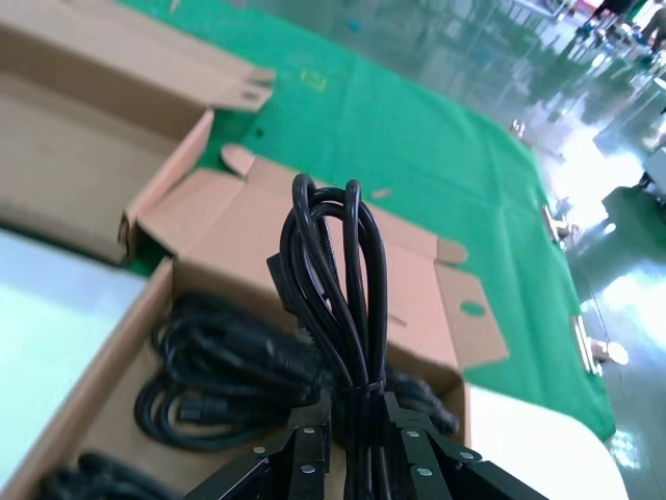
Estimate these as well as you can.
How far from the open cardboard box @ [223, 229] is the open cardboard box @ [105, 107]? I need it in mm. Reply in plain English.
roughly 218 mm
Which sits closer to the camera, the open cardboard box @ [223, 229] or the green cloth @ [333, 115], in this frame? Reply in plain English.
The open cardboard box is closer to the camera.
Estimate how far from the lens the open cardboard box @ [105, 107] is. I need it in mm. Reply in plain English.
Close to 430 mm.
